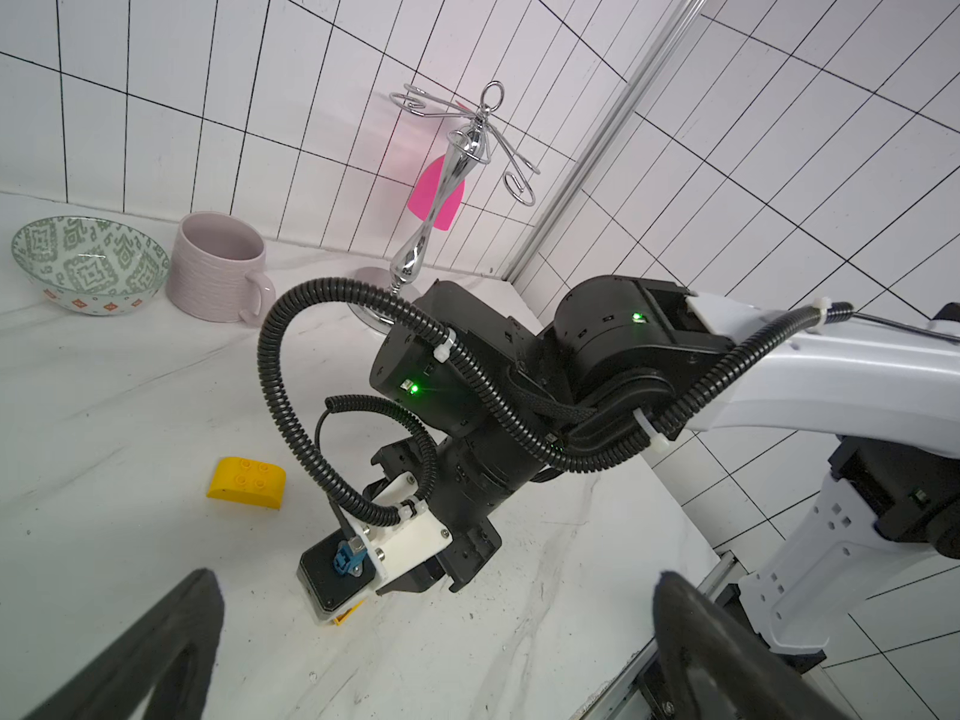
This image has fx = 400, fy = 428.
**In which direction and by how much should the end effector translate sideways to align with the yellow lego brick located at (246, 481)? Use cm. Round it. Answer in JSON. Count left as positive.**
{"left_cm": 17}

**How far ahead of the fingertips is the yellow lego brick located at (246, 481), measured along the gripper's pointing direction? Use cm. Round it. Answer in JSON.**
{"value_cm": 22}

